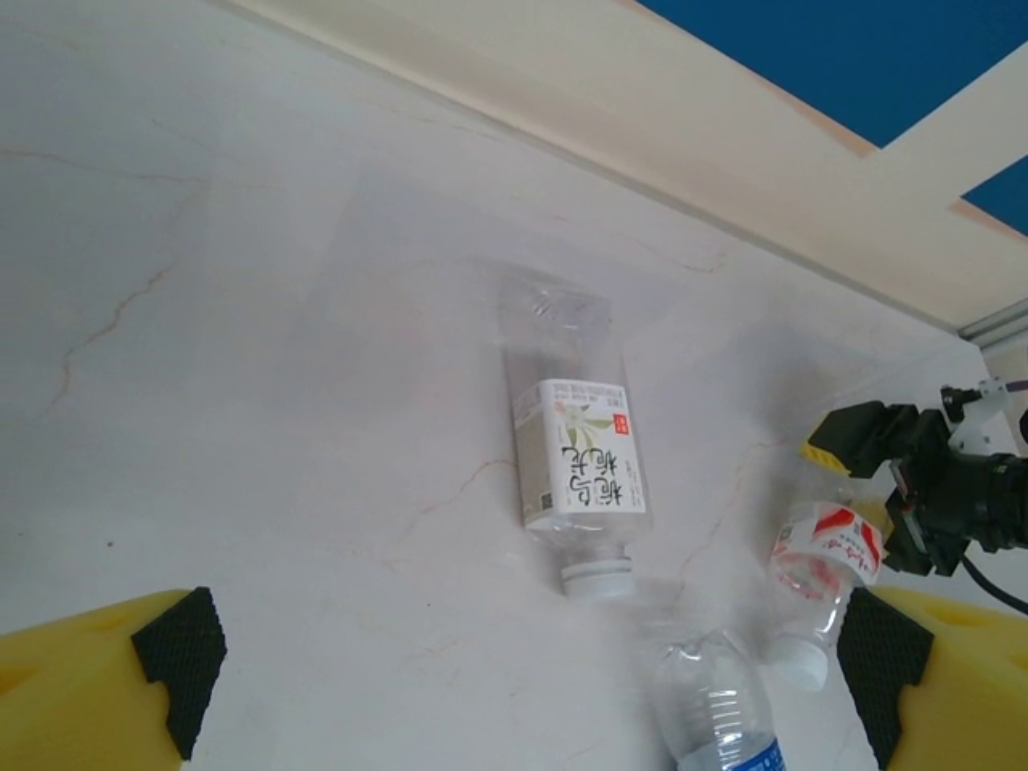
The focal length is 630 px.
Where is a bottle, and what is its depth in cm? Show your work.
Location: (580, 466)
Edges: (515, 443), (633, 429)
Size in pixels = sqrt((633 - 515)**2 + (443 - 429)**2) = 119 px
Actual size ~ 7.2 cm
Distance from the camera = focal length * actual size / size in pixels = 630 * 7.2 / 119 = 38.1 cm
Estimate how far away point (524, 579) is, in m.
0.37
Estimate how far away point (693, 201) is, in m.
0.63
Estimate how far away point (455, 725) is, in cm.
31.4
